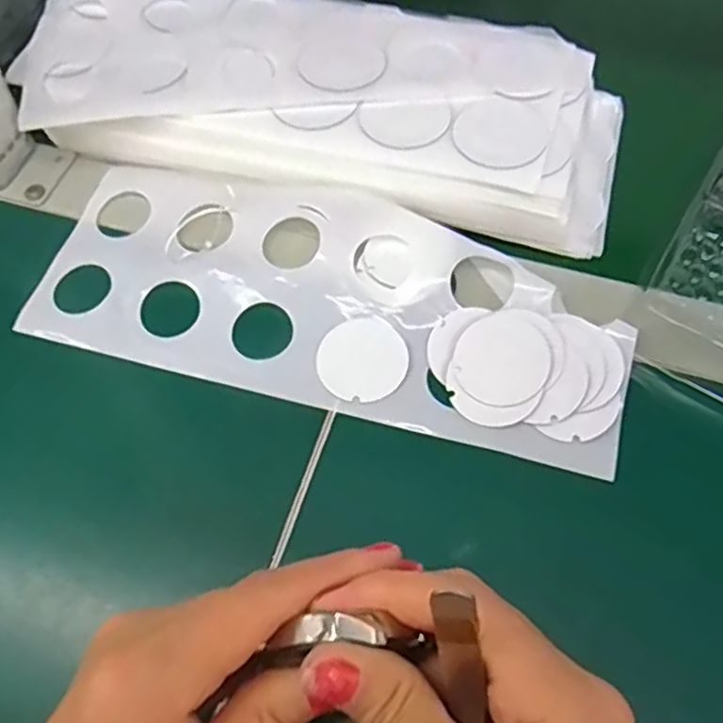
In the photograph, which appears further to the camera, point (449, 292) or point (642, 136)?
point (642, 136)

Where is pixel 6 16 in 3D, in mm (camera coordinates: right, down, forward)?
(-208, -202, 398)

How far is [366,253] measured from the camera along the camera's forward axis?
32.4cm

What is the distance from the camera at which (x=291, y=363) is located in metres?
0.309

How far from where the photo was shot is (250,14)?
0.364 metres

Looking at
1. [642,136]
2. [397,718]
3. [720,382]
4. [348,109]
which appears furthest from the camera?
[642,136]

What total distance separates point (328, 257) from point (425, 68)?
0.358 feet

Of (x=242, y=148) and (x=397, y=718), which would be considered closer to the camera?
(x=397, y=718)

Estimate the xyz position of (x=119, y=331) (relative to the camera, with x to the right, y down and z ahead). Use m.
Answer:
(-0.113, -0.014, 0.317)

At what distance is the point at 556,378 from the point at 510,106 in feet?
0.443

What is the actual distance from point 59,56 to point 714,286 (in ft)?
1.138

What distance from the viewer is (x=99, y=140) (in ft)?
1.228

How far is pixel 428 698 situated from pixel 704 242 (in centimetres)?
25.6

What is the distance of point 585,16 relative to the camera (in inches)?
18.21

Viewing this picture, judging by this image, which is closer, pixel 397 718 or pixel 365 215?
pixel 397 718

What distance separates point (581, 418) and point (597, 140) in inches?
6.45

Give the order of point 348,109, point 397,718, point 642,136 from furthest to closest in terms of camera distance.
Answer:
point 642,136 > point 348,109 > point 397,718

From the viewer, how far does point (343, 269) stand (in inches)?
12.63

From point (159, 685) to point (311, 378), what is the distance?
158 millimetres

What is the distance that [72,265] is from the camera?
338mm

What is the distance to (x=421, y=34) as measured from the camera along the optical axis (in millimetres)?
355

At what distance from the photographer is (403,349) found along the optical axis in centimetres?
30.6

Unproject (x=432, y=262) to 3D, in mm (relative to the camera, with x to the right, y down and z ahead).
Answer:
(33, -46, 316)
